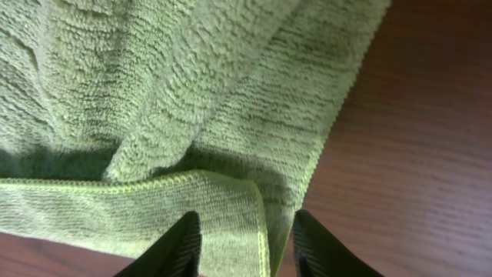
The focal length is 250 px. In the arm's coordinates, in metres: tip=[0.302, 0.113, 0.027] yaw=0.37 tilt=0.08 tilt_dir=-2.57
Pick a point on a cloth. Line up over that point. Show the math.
Cloth: at (221, 141)
Spot straight below the gripper: (248, 183)
Error right in the picture ≈ -0.014 m
Error up in the picture ≈ 0.018 m
Picture right, in the arm's axes = (cos(yaw), sin(yaw)) = (cos(0.37), sin(0.37)) = (0.932, 0.362)
Picture up, in the arm's axes = (-sin(yaw), cos(yaw)) = (-0.362, 0.932)
Move = error right × picture right + error up × picture up = -0.014 × (0.932, 0.362) + 0.018 × (-0.362, 0.932) = (-0.020, 0.012) m
Goal = tip + move = (0.302, 0.113) + (-0.020, 0.012) = (0.282, 0.125) m
Length of the move = √((-0.020)² + 0.012²) = 0.023 m
Lined up before the move (within 0.02 m)? 0.023 ≥ 0.02, so no
